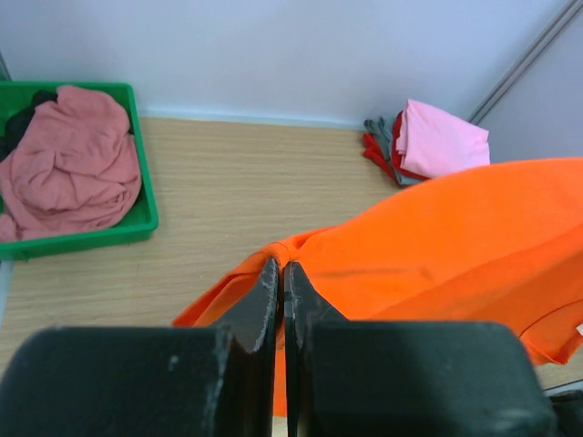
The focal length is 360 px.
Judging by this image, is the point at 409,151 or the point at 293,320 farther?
the point at 409,151

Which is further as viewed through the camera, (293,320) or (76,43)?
(76,43)

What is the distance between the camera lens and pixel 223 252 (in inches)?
25.94

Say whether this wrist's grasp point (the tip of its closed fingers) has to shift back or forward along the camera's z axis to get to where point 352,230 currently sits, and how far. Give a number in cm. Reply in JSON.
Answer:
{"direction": "forward", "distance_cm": 3.2}

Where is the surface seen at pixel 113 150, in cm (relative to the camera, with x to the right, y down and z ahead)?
(-33.3, -13.0, 66.1)

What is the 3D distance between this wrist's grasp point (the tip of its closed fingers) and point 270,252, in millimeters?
8

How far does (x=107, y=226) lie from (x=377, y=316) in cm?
55.1

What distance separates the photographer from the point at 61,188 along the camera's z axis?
59.2 cm

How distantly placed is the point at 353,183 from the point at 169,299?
492mm

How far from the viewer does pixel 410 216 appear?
20.6cm

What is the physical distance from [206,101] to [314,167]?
0.972 ft

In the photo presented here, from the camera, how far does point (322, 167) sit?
0.858 m

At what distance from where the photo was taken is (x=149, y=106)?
813mm

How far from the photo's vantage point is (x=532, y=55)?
0.901 m

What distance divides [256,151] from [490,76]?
678 mm

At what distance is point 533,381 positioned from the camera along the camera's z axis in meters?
0.031

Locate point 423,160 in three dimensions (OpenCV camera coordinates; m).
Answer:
(0.295, -0.135, 0.804)

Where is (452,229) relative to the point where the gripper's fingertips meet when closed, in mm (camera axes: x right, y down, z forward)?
(100, -13, 65)

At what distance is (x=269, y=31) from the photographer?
2.381 feet

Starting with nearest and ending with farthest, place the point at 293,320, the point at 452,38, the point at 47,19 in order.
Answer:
the point at 293,320 < the point at 47,19 < the point at 452,38

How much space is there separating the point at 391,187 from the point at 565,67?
499 mm

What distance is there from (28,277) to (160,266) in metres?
0.192

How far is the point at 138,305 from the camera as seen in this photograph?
1.857ft

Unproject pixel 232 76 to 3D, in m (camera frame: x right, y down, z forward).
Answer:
(-0.133, -0.321, 0.796)

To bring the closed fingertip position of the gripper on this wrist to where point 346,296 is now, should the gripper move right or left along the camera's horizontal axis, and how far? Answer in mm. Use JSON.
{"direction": "right", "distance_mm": 30}

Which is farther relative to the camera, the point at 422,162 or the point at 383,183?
the point at 383,183

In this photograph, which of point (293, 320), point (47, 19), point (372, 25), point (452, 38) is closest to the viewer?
point (293, 320)
